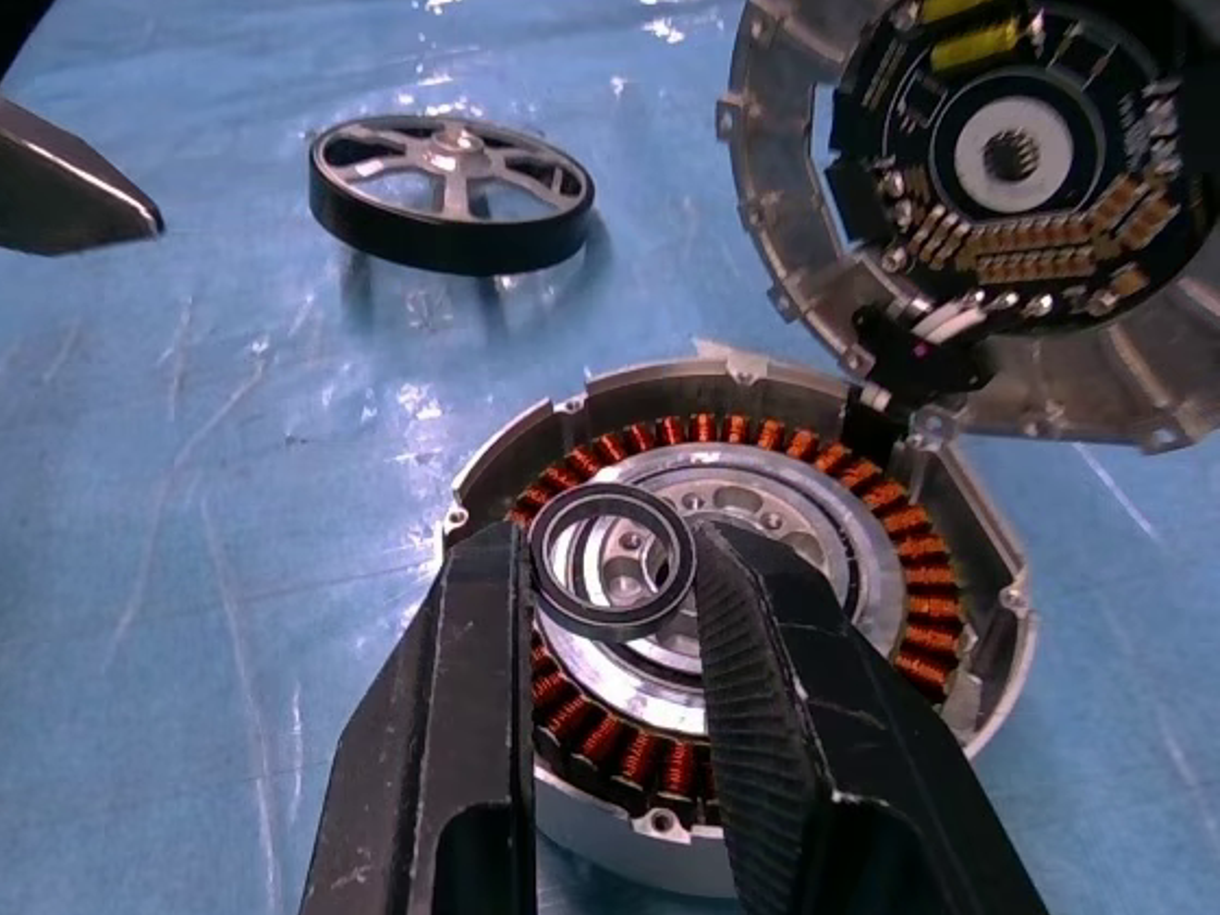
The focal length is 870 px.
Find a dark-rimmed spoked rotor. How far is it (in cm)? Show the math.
Location: (443, 194)
Edges: (311, 175), (587, 214)
Span in the image = sqrt((587 - 311)^2 + (214 - 175)^2) = 279 px
True span: about 7.7 cm
Depth = focal length * true span / span in the image = 870 * 7.7 / 279 = 24.0 cm
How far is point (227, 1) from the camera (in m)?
0.457
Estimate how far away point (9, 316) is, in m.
0.276
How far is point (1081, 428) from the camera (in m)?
0.131
